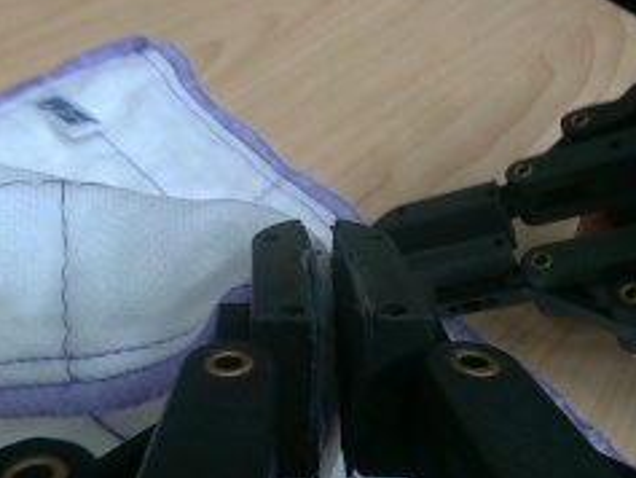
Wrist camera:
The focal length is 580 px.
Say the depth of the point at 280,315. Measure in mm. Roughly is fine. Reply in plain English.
From the lens, the point at 280,315 is about 76 millimeters away.

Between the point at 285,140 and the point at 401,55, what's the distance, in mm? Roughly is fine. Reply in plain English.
Straight-line distance, the point at 285,140 to the point at 401,55: 87 millimeters.

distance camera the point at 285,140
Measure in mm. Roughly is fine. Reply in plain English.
From the viewpoint of this photo, the point at 285,140 is 223 millimeters away.

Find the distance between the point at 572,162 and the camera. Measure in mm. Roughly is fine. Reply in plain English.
The point at 572,162 is at a depth of 167 millimeters.

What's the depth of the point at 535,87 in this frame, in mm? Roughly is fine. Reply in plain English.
The range from the camera to the point at 535,87 is 285 millimeters.

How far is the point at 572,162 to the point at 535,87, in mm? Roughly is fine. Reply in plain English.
A string stretched from the point at 572,162 to the point at 535,87 would measure 133 millimeters.

